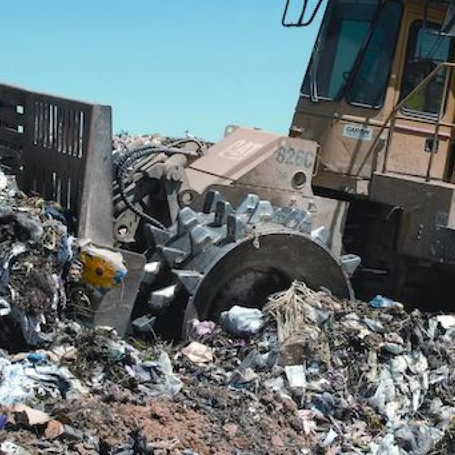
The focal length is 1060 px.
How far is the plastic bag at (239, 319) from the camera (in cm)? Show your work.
Edge pixels: (219, 321), (264, 321)
Actual size ≈ 29.0 cm
Size in pixels = 264 − 219 = 45 px
Distance from the camera = focal length × actual size ÷ size in pixels = 1060 × 29.0 ÷ 45 = 683.1 cm
